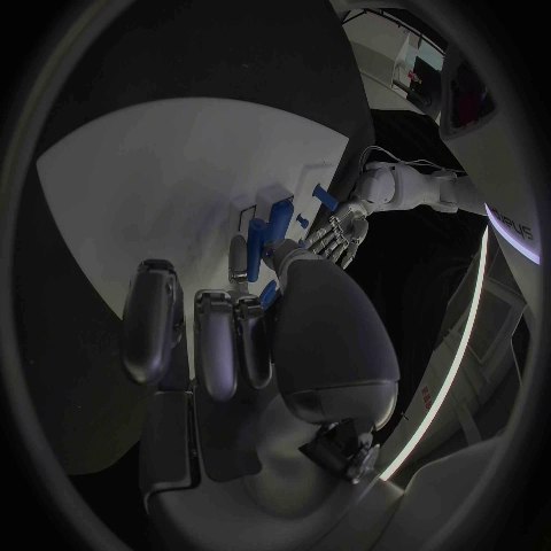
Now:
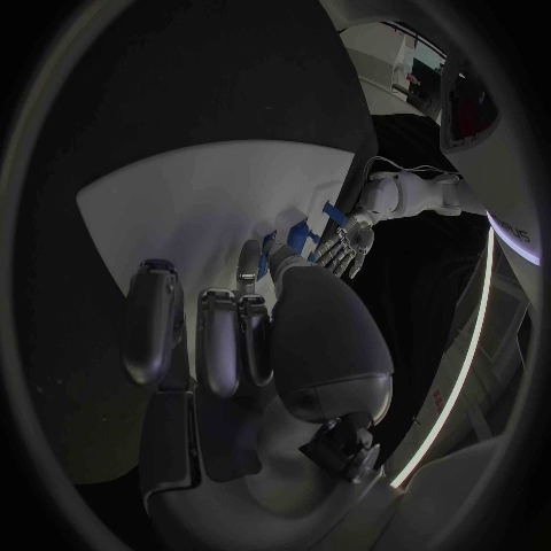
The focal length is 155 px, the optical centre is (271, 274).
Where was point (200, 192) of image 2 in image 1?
[167, 155]
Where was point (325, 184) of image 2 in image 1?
[315, 164]
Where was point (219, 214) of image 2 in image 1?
[191, 181]
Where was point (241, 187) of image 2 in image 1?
[216, 153]
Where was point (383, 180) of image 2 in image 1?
[380, 170]
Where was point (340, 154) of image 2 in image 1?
[333, 135]
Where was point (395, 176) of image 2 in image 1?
[392, 167]
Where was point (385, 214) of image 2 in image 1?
[380, 204]
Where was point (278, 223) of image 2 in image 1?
[259, 198]
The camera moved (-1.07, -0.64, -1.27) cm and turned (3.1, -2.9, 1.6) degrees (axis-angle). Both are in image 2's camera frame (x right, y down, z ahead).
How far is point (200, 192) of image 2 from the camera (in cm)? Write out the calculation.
In image 1: (167, 155)
Lens distortion: too large to triangulate
Depth by eye ≈ 7.5 cm
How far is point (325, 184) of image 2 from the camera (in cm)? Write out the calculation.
In image 1: (315, 164)
Lens distortion: too large to triangulate
Depth by eye ≈ 20.1 cm
